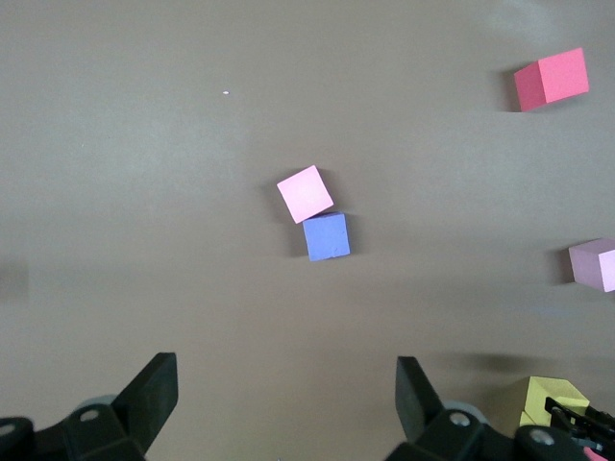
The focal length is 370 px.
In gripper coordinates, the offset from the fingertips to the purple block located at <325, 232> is 31 mm right, 33 mm up and 369 mm forward.
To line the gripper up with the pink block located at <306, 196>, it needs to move 4 mm right.
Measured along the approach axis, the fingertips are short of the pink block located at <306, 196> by 365 mm.
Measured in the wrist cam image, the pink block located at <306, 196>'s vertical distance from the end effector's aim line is 84 mm up.
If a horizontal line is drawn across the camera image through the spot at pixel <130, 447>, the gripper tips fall above it.
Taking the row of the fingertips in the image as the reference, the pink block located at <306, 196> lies above it.
